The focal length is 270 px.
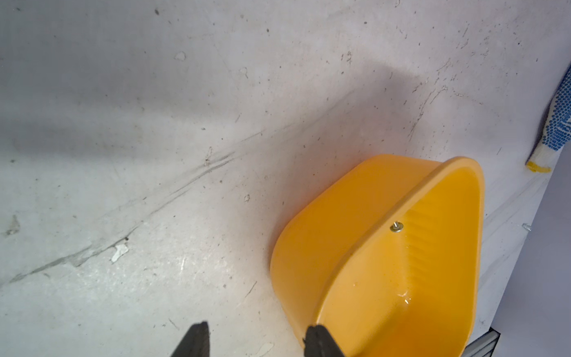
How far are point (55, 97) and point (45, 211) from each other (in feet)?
0.15

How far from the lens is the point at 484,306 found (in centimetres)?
55.3

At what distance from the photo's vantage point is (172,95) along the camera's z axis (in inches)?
5.14

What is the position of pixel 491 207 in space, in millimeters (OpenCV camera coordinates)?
(290, 38, 418)

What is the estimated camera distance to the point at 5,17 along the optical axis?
0.09 meters

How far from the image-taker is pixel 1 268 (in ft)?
0.35

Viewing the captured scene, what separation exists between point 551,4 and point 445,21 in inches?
8.17

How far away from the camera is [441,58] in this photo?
249mm

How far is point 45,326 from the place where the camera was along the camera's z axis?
0.405ft

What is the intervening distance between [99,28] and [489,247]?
55.6cm

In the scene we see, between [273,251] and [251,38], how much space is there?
129 millimetres

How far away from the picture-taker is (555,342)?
0.57 m

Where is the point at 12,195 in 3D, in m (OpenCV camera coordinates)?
(-0.113, 0.007, 0.104)

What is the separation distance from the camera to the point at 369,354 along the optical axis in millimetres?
305

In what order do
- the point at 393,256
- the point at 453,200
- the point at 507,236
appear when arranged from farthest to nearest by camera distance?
the point at 507,236
the point at 393,256
the point at 453,200

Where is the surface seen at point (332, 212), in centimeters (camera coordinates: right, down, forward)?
(2.8, 2.0, 17.3)

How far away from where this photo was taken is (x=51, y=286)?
0.395 feet

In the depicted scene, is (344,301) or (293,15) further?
(344,301)

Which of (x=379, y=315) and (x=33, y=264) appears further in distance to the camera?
(x=379, y=315)

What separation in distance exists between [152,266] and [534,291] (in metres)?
0.74

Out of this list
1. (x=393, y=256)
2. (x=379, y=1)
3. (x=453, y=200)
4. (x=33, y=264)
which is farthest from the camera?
(x=393, y=256)

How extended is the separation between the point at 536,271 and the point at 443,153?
48.0 centimetres
